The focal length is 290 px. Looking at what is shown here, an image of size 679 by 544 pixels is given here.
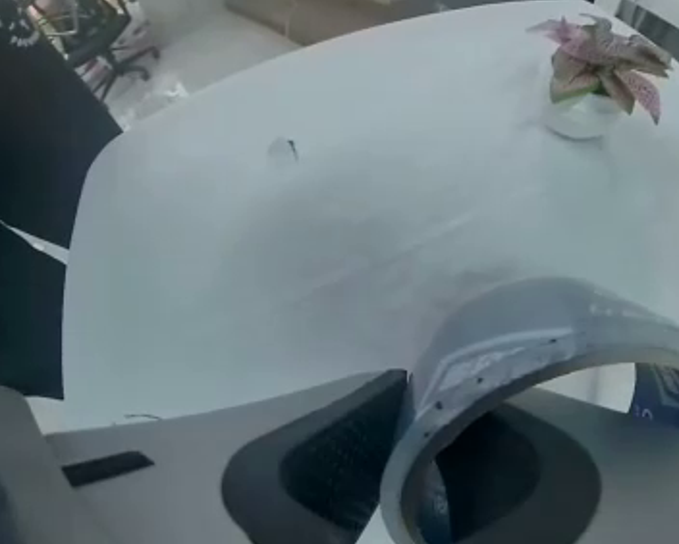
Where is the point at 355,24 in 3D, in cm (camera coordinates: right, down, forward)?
(0.1, -117.7, 113.1)

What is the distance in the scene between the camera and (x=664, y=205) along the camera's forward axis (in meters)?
0.107

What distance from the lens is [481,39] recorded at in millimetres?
193

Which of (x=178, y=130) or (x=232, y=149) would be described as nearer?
(x=232, y=149)

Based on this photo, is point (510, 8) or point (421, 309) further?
point (510, 8)

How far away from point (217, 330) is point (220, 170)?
11.3cm

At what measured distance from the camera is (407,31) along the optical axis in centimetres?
21.8

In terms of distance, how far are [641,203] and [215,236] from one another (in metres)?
0.277

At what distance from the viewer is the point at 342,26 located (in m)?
1.153

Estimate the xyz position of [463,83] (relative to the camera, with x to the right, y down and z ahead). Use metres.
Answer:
(0.088, -0.145, 0.180)

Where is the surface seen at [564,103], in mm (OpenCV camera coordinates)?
(112, -87, 104)

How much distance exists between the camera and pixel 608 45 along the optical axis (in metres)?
0.082

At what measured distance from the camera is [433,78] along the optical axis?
0.190m

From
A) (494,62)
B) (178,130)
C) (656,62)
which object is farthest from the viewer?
(178,130)

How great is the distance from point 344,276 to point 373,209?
4.3cm

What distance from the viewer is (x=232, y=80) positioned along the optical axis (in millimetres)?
248

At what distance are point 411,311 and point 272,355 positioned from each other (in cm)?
7.6

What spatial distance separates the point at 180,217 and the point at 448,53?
25.1 cm

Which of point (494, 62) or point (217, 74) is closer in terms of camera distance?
point (494, 62)

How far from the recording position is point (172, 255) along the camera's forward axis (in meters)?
0.199

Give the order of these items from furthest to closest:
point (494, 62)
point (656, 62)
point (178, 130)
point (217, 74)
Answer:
point (217, 74)
point (178, 130)
point (494, 62)
point (656, 62)

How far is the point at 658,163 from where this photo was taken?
114 millimetres

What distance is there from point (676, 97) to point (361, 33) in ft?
1.032
